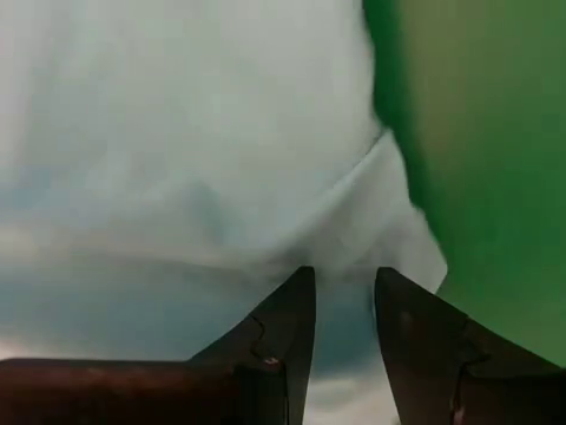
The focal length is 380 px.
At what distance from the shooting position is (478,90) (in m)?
0.110

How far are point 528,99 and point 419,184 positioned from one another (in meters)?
0.038

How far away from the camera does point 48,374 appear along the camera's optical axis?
0.036 m

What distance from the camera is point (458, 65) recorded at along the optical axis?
0.366 feet

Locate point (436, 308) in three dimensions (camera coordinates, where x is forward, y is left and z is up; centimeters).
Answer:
(7.6, -3.1, -1.9)

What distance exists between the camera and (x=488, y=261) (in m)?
0.116

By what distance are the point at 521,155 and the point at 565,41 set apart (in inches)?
1.22

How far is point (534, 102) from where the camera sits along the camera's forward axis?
0.104 metres

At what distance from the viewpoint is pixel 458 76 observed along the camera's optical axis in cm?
11.2

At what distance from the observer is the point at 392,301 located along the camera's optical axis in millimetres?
86

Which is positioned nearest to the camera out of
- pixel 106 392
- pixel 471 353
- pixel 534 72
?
pixel 106 392

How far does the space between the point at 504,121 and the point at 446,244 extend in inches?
1.61

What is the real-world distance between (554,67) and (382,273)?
74 millimetres

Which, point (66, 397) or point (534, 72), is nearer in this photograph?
point (66, 397)

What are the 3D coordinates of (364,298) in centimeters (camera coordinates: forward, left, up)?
(12.4, -2.7, -2.8)

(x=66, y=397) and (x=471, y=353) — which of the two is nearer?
(x=66, y=397)

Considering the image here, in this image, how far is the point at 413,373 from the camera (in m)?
0.074

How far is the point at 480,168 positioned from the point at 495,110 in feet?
0.056

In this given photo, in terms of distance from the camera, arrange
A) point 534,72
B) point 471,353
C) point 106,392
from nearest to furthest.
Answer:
point 106,392 → point 471,353 → point 534,72

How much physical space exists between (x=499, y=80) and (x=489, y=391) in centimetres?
9.2

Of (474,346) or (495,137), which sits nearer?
(474,346)

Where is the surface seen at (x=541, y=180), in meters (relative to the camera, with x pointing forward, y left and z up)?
(0.106, -0.075, 0.009)

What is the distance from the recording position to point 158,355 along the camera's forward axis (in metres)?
0.149
